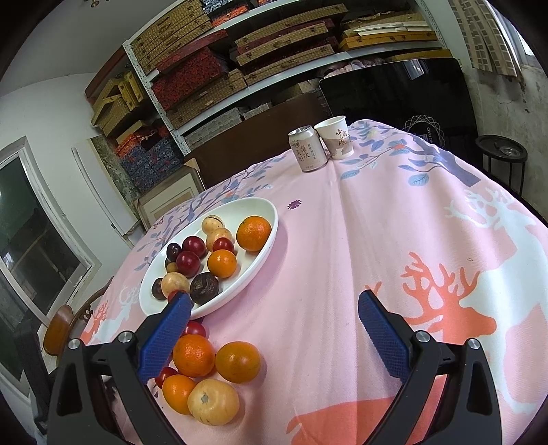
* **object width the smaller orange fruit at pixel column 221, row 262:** 36 millimetres
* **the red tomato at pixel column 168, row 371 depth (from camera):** 157 millimetres
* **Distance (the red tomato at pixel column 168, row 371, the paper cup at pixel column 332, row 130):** 466 millimetres
